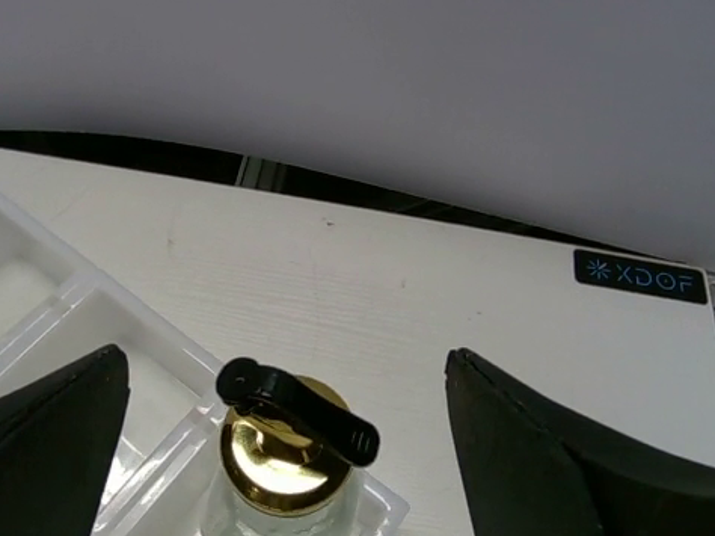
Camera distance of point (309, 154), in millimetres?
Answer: Looks like 530 mm.
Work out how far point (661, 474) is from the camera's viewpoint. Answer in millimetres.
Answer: Point (661, 474) sits about 74 mm away.
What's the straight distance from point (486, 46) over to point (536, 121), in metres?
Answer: Close to 0.076 m.
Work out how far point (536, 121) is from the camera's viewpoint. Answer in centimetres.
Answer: About 44.5 cm from the camera.
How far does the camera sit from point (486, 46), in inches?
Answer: It's roughly 15.7 in from the lens.
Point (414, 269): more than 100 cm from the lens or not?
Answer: no
